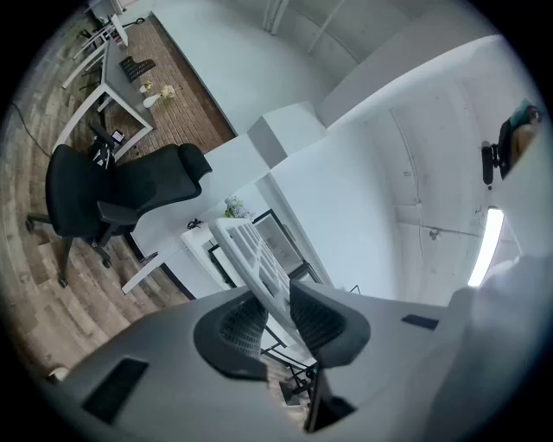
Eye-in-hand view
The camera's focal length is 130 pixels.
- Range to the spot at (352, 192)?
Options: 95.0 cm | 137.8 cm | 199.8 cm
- 137.8 cm
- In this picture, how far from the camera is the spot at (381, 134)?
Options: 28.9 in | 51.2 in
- 51.2 in
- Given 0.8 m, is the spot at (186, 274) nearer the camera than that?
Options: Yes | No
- No
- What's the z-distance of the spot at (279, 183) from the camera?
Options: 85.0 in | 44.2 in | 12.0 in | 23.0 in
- 44.2 in
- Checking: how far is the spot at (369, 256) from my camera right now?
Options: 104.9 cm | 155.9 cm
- 155.9 cm
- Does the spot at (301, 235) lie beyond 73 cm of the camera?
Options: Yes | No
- Yes
